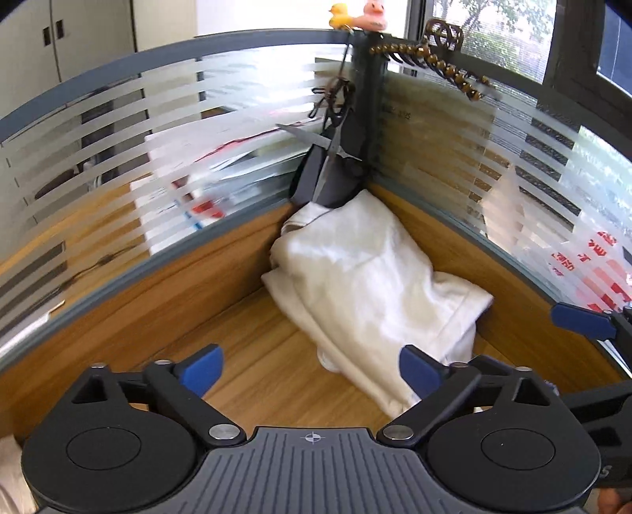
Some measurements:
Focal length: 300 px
Operator: Is pixel (111,240) nearer to the point the photo was taken from than the wooden desk at (252,356)?
Robot: yes
Operator: I'm trying to figure out if the dark pouch at (339,178) or pixel (489,303) is closer to the camera. Which?
Robot: pixel (489,303)
Operator: What's the range from the camera to the folded white garment at (367,285) (cm)?
Robot: 36.9 cm
Operator: depth of pixel (333,328)
Answer in cm.
Robot: 34.9 cm
Operator: Kindly provide the distance between the folded white garment at (367,285) and the wooden desk at (252,356). Answer in cm.
Robot: 17.0 cm
Operator: How far is pixel (98,270) from me, looking through this camera (cm)?
Robot: 24.9 cm
Operator: Depth to pixel (107,257), please. Answer in cm.
Robot: 25.0 cm
Operator: Which has the larger depth value, pixel (505,164) or pixel (304,294)?
Robot: pixel (304,294)
